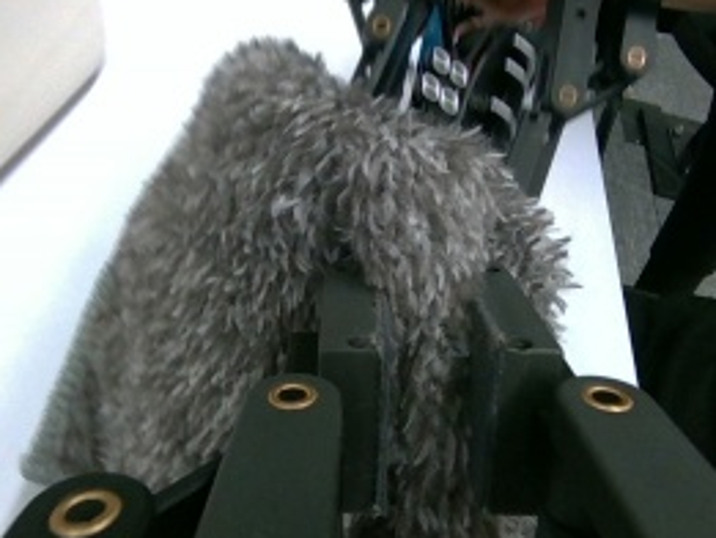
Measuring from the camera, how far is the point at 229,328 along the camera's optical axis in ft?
0.353

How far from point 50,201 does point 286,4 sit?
0.630 feet

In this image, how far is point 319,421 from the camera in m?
0.067

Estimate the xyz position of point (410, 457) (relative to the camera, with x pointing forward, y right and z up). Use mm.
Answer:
(88, 8, -28)

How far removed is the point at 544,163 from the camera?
6.63 inches

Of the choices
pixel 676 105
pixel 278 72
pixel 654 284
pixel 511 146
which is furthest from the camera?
pixel 676 105

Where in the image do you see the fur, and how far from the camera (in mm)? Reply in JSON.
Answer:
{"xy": [327, 248], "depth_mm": 103}

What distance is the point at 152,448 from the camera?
0.109 metres

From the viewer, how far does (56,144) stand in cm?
27.4

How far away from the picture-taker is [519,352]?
0.254 ft

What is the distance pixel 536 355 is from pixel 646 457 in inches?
0.78

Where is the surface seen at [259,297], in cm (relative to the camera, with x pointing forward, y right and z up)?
(10.6, -1.8, -0.5)

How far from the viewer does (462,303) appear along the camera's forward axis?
0.094 meters

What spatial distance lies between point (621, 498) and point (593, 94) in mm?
140

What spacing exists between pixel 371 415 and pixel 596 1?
0.460 feet

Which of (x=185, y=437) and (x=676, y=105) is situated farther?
(x=676, y=105)

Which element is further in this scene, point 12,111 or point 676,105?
point 676,105

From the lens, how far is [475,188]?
0.340 ft
